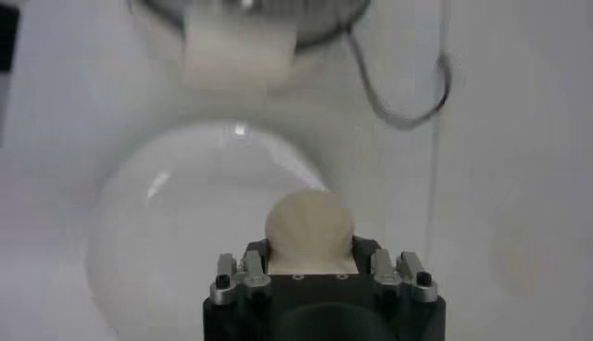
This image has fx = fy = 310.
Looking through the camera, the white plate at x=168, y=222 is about 0.388 meters away.
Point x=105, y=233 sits 0.355 meters from the camera.
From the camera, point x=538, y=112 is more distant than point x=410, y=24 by 0.080 meters.
